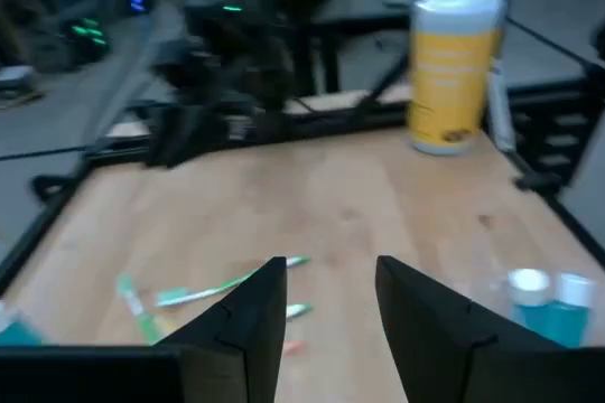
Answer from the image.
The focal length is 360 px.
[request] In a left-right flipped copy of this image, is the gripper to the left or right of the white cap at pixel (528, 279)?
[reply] right
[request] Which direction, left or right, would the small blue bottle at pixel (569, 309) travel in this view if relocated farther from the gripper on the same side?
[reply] right
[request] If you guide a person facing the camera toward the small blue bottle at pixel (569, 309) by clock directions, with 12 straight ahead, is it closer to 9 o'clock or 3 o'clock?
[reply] 9 o'clock
